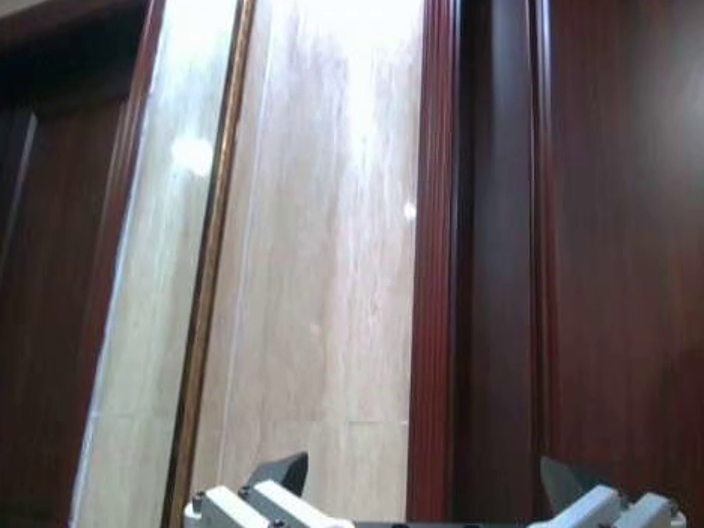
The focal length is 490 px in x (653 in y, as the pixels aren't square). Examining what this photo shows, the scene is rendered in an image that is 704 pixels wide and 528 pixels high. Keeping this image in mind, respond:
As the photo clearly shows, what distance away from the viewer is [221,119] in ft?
3.190

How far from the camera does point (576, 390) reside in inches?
30.71

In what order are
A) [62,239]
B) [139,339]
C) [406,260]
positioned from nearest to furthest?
[406,260], [139,339], [62,239]

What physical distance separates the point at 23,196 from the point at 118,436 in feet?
2.510

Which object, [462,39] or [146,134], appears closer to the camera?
[462,39]

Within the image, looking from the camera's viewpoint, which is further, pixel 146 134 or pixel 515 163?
pixel 146 134

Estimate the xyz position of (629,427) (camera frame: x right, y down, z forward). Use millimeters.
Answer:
(443, 195, 730)

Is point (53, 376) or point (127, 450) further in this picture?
point (53, 376)

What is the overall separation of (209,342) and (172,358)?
0.109 m

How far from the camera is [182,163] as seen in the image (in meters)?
1.169

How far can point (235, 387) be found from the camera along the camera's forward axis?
0.963 m

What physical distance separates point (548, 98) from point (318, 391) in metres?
0.608

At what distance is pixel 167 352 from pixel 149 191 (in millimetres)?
312

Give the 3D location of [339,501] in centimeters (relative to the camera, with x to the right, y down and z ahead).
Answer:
(-2.0, 29.9, 81.1)

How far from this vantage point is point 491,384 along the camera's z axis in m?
0.842

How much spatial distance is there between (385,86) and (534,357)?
0.485 meters

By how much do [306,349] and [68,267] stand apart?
781 millimetres

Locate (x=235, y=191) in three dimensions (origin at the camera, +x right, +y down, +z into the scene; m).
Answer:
(-0.240, -0.112, 1.065)

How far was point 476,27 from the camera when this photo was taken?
104.4 centimetres

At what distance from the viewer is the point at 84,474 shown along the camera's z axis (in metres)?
1.039

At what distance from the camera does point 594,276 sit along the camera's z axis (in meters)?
0.814

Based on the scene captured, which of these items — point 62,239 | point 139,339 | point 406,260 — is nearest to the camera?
point 406,260

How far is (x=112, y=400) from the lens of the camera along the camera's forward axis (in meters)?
1.074
